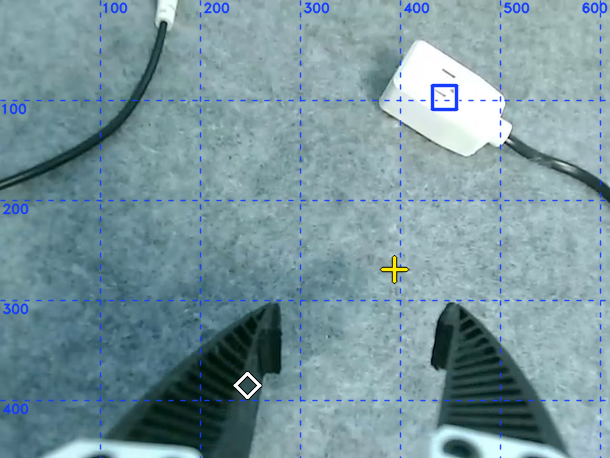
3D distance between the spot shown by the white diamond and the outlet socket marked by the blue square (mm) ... 142
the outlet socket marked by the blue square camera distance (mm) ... 183
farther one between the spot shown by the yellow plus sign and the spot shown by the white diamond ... spot shown by the yellow plus sign
